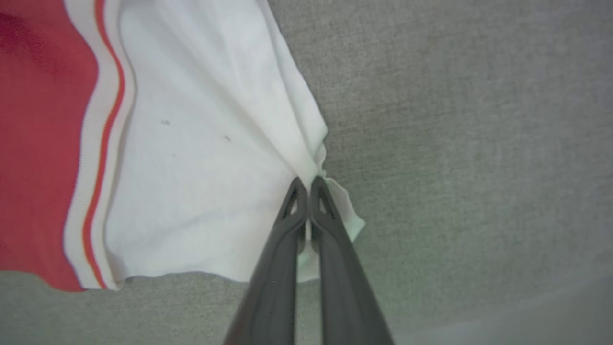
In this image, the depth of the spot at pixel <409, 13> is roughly 9.7 cm.
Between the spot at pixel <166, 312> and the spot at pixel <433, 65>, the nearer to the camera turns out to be the spot at pixel <433, 65>.
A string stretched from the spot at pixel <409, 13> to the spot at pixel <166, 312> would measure 20.4 cm.
